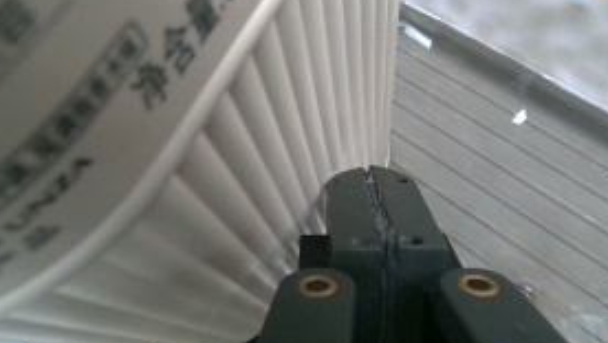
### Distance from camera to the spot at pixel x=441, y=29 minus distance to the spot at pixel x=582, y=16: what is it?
approx. 42 mm

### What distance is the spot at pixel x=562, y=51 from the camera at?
approx. 157 mm

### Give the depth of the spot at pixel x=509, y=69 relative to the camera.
approx. 173 mm

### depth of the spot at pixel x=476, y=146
approx. 163 mm

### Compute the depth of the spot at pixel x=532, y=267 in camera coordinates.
approx. 146 mm

